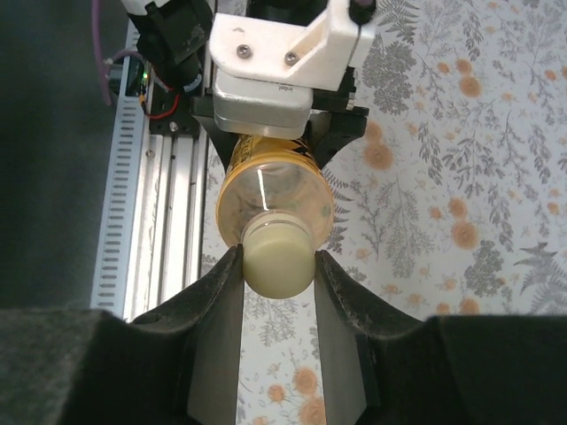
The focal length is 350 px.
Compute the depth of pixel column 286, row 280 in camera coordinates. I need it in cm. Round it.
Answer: ~14 cm
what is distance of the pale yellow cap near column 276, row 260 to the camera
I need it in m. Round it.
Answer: ~0.14 m
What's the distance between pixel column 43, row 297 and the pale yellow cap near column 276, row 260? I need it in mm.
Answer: ~420 mm
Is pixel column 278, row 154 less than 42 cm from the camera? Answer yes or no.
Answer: yes
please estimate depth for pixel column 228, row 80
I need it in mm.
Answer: ~144 mm
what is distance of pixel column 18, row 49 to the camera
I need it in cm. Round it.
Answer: ~51 cm
